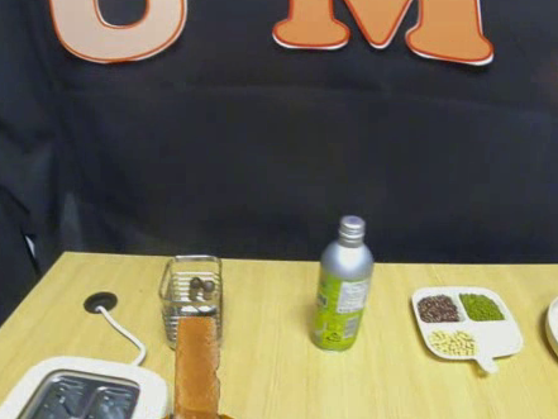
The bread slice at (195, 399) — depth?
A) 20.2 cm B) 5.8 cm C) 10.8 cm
C
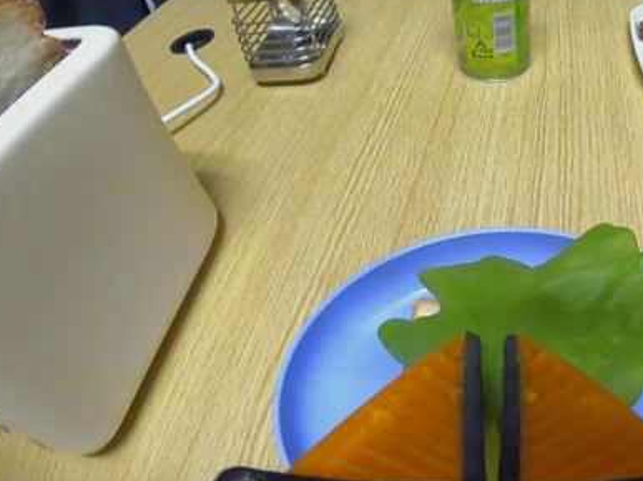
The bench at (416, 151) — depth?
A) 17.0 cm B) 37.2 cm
B
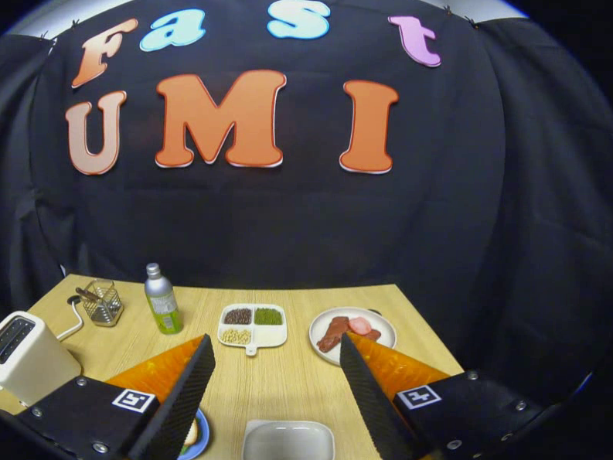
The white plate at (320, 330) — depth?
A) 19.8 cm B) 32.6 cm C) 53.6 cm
C
